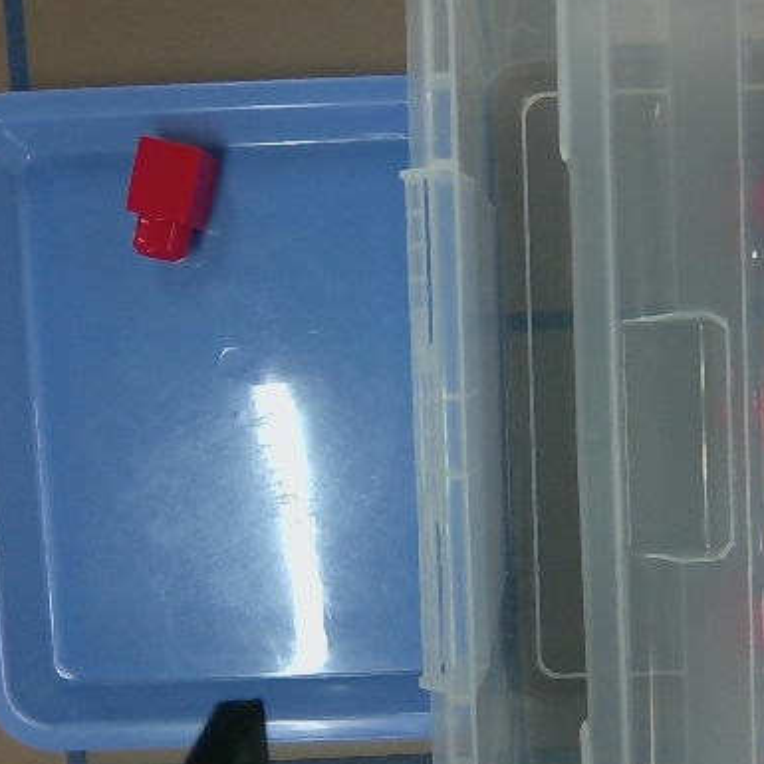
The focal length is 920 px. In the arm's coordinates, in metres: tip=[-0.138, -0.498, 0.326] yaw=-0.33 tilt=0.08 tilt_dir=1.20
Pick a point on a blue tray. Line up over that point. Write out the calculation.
Blue tray: at (191, 503)
Spot straight below the gripper: (499, 477)
Gap right in the picture ≈ -0.164 m
Gap up in the picture ≈ -0.014 m
Picture right, in the arm's axes = (cos(yaw), sin(yaw)) = (cos(-0.33), sin(-0.33)) = (0.946, -0.324)
Picture up, in the arm's axes = (-sin(yaw), cos(yaw)) = (0.324, 0.946)
Move = gap right * picture right + gap up * picture up = -0.164 * (0.946, -0.324) + (-0.014) * (0.324, 0.946) = (-0.160, 0.040) m
Goal = tip + move = (-0.138, -0.498) + (-0.160, 0.040) = (-0.298, -0.458) m
Length of the move = sqrt((-0.160)^2 + 0.040^2) = 0.165 m
Lined up already (within 0.02 m)? 0.165 >= 0.02, so no
